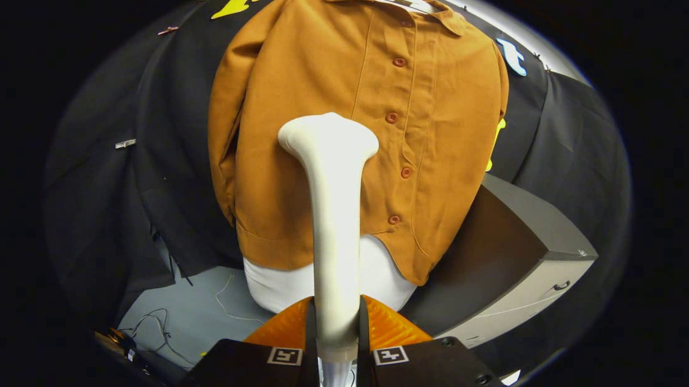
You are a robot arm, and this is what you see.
What's nearer the camera in this picture, the steamer at x=335, y=228 or the white form at x=276, y=287? Reply in plain English.
Closer: the steamer
What's the spatial distance between pixel x=412, y=200 and pixel x=364, y=217? Reply in plain English.
About 7.3 centimetres.
Distance of pixel x=214, y=152 from the lens? Reply in plain English.
It's about 24.9 centimetres away.
So how far away from us is pixel x=399, y=66 in this picture? Reply in plain English.
The depth is 21.0 centimetres.
Range to pixel x=271, y=132? Reply in plain English.
Pixel x=271, y=132 sits about 23.3 centimetres away.
